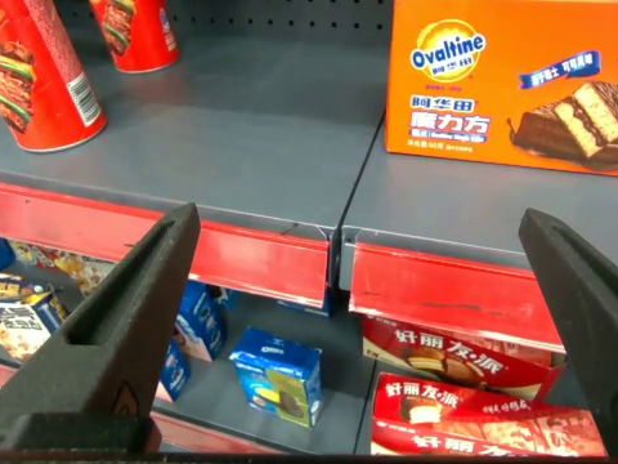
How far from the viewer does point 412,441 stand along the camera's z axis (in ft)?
1.531

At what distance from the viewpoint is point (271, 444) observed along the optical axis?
0.554 metres

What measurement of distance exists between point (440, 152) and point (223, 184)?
5.89 inches

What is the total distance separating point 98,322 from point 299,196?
19.4cm

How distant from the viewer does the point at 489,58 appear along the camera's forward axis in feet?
0.759

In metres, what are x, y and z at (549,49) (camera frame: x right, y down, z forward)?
(0.131, -0.099, 0.218)

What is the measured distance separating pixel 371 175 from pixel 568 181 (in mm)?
125

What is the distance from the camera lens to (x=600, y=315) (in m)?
0.082

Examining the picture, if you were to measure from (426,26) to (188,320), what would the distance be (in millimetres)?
492

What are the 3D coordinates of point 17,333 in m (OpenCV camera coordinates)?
(-0.420, 0.146, 0.627)

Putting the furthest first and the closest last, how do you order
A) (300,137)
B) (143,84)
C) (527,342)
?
(143,84), (300,137), (527,342)

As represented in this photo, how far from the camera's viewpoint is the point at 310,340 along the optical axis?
0.661m

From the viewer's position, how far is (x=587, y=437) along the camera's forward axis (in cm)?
42.5

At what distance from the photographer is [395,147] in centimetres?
28.9

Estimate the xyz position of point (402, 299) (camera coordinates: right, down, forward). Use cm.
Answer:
(5.3, 3.8, 23.5)

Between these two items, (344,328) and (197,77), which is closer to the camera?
(197,77)

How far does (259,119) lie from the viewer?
0.350 metres

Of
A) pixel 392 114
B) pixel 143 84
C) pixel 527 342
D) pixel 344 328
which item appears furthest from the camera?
pixel 344 328

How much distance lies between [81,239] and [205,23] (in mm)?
337

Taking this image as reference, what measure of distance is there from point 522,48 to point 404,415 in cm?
39.2

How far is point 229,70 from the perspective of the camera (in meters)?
0.429

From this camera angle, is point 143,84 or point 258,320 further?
point 258,320

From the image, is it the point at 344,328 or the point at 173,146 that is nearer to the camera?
the point at 173,146
